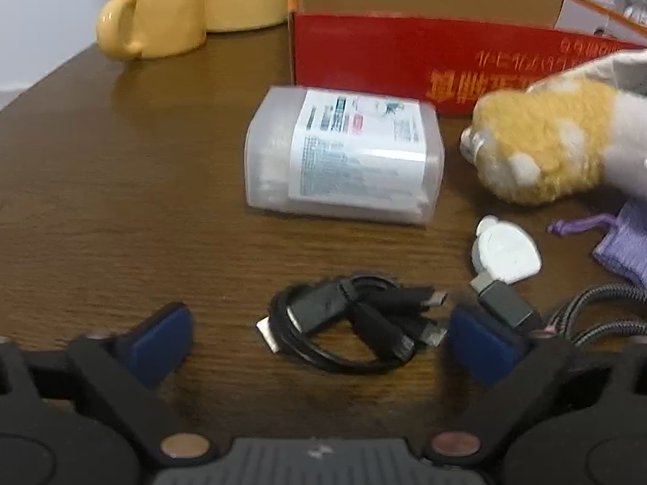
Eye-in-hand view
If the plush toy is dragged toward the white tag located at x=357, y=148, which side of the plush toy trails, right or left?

right

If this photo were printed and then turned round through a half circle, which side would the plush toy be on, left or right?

left

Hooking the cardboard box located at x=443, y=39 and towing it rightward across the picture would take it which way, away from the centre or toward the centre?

away from the centre

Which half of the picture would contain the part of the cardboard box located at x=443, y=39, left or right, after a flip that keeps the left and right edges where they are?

right

